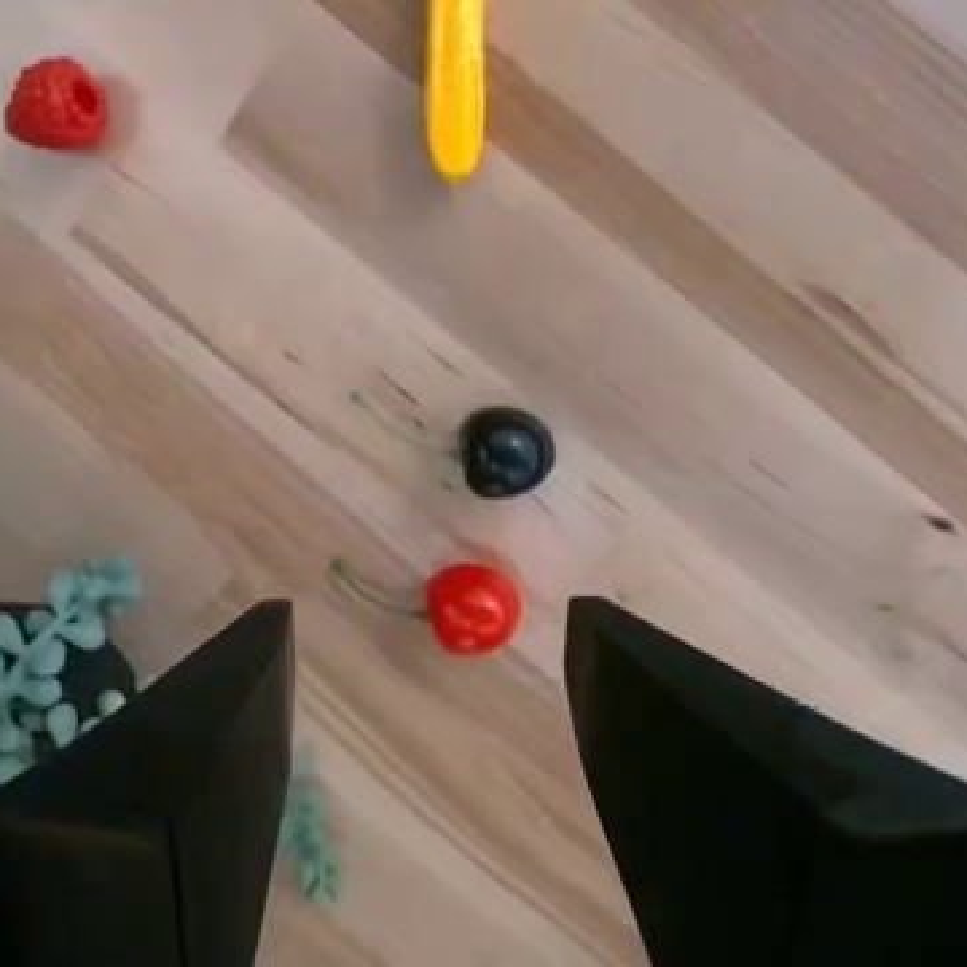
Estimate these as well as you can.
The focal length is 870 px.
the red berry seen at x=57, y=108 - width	2.4cm
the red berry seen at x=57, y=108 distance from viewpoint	21.9cm
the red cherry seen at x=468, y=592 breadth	2.5cm
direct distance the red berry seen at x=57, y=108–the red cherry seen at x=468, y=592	16.4cm
